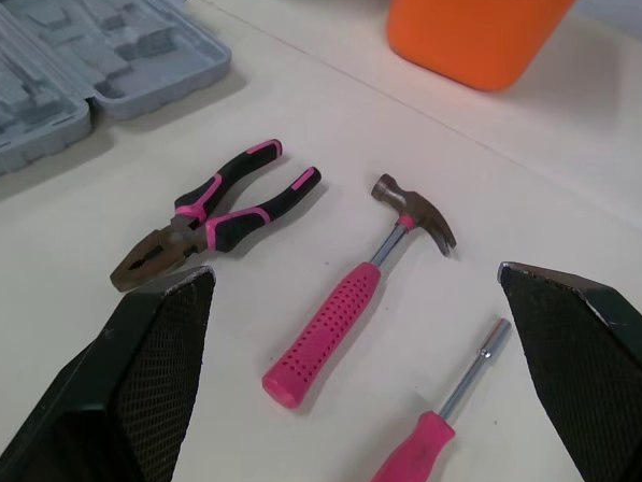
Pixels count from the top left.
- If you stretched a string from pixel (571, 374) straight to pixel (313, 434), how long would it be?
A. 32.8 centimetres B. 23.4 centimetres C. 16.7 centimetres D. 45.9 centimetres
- C
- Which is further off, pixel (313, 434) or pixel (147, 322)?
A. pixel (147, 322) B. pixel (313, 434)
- B
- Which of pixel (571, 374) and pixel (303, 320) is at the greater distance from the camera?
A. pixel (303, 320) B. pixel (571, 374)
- A
